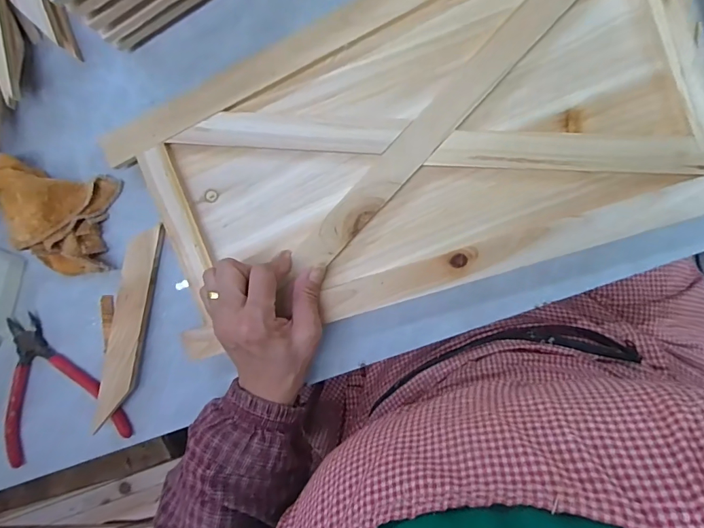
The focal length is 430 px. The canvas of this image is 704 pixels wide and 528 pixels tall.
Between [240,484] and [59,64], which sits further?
[59,64]

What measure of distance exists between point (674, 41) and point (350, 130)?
0.782 feet

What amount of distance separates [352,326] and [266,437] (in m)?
0.108

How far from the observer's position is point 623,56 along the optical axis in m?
0.319

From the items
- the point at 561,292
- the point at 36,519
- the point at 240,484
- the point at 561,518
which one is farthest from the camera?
the point at 36,519

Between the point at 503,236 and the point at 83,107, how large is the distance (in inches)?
15.22

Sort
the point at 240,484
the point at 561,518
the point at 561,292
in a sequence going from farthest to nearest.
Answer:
the point at 561,292, the point at 240,484, the point at 561,518

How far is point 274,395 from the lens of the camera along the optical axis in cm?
32.7

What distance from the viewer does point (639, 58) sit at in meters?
0.317

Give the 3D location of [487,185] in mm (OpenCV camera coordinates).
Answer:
(105, -61, 339)

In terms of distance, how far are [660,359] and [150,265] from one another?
436 millimetres

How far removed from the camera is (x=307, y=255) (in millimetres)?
358

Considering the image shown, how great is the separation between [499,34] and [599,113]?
0.312ft

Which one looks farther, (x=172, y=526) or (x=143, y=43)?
(x=143, y=43)

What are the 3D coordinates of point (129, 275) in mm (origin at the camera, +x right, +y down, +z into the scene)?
(-197, 10, 381)

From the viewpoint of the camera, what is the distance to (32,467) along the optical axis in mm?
432

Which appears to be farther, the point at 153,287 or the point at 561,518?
the point at 153,287

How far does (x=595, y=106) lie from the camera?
327 millimetres

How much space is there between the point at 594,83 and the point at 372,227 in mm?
196

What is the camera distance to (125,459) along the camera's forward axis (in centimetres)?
67.9

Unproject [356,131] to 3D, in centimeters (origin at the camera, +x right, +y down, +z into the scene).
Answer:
(0.3, -10.6, 34.6)

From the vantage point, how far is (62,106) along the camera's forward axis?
395mm

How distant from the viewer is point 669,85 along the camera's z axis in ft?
1.032
